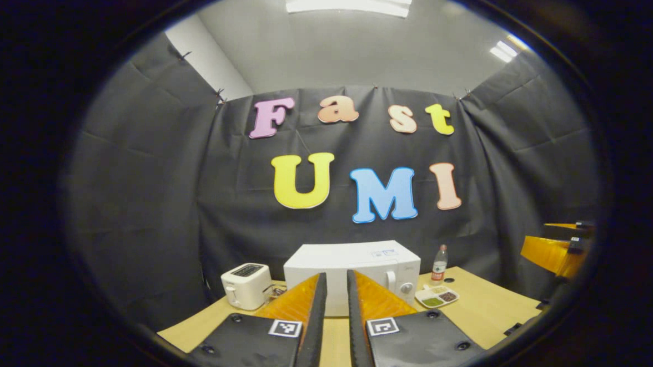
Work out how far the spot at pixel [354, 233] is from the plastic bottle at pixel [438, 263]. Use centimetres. Best guess: 46.6 cm.
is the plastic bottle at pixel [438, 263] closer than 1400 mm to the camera Yes.
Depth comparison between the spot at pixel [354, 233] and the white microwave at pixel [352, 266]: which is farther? That would be the spot at pixel [354, 233].
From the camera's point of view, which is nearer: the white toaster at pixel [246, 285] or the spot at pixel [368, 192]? The white toaster at pixel [246, 285] is the nearer one.
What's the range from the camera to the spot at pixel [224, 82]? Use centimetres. Depth: 169.0 cm.
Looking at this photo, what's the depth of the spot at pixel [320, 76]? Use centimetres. 223.4 cm or so.
